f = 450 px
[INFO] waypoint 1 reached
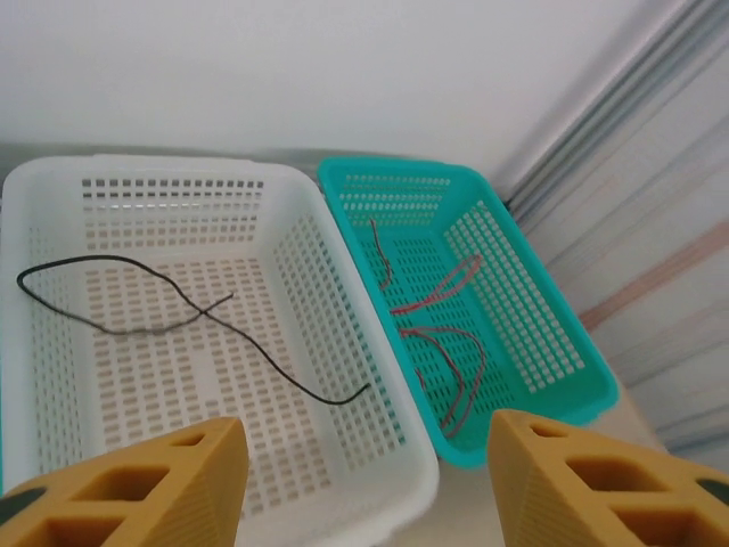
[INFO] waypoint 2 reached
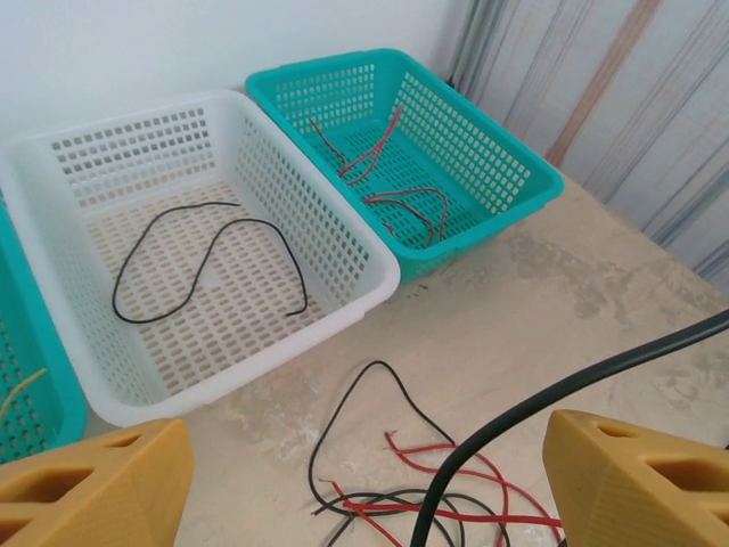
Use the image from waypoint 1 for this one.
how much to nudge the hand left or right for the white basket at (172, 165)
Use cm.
17.5 centimeters to the left

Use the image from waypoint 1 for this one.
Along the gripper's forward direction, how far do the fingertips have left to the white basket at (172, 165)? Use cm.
about 33.6 centimeters

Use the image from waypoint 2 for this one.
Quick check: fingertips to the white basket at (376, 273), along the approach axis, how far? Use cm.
about 30.2 centimeters

